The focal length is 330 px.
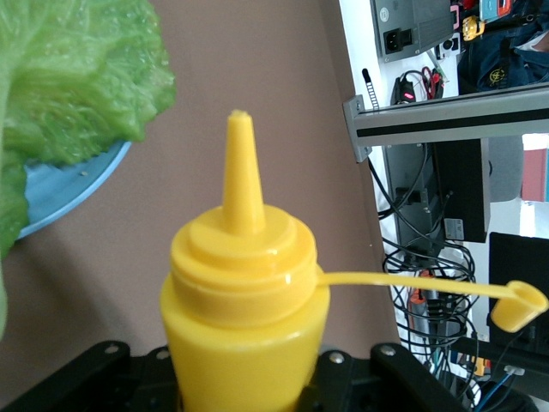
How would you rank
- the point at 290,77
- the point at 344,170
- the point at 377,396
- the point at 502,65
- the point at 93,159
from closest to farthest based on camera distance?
the point at 377,396, the point at 93,159, the point at 290,77, the point at 344,170, the point at 502,65

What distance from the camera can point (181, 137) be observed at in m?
0.226

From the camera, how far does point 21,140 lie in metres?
0.122

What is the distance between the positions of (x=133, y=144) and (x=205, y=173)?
0.057 m

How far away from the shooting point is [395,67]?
561mm

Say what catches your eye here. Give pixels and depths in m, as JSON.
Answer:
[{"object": "bottle", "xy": [244, 293], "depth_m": 0.078}, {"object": "lettuce", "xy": [69, 77], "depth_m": 0.128}]

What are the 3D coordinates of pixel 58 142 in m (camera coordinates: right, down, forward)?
(-0.098, -0.030, 0.148)

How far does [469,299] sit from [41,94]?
0.833 m

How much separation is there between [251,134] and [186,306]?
46 mm

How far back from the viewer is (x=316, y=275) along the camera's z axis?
0.096 m

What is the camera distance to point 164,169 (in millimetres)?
216

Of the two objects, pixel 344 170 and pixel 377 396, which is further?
pixel 344 170

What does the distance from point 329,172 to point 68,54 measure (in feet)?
0.971

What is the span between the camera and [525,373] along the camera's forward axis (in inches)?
29.35

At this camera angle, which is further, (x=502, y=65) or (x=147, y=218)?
(x=502, y=65)

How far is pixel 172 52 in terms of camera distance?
219 millimetres

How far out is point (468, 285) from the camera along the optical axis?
111 millimetres

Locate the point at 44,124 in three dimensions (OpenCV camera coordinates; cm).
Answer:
(-9.6, -3.4, 13.6)
